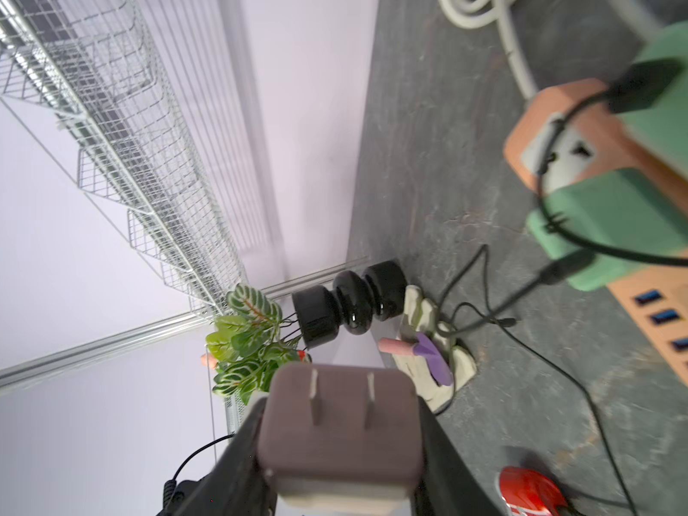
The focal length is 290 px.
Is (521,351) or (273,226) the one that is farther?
(273,226)

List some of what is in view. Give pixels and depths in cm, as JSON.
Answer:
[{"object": "mauve adapter", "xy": [340, 416], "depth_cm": 7.0}]

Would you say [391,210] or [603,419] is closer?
[603,419]

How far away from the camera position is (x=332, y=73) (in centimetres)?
43.8

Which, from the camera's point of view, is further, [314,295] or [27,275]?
[27,275]

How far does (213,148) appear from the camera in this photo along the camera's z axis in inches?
18.51

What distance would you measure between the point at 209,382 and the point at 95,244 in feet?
1.320

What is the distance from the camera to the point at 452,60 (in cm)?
26.4

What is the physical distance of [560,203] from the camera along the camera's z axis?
0.426 feet

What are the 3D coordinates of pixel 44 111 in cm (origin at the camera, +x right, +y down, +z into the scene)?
(-36.6, -16.6, 33.6)

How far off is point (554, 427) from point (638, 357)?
0.115 metres

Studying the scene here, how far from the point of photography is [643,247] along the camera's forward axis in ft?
0.384

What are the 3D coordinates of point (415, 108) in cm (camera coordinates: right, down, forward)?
(8.2, -16.1, 33.2)

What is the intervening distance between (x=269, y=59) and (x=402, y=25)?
0.188 meters

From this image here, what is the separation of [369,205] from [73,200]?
0.483 m

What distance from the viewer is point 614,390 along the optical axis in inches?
8.17

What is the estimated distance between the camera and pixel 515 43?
205mm

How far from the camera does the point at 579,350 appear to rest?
22.3 centimetres
